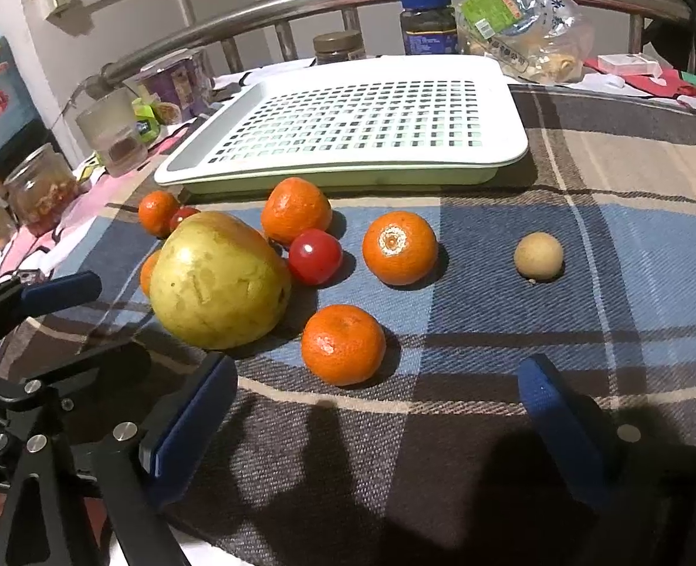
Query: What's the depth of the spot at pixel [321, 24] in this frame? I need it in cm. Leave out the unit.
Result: 142.1
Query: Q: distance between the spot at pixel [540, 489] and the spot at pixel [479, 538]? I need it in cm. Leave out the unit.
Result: 3.0
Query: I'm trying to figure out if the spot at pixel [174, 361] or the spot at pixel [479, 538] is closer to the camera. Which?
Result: spot at pixel [479, 538]
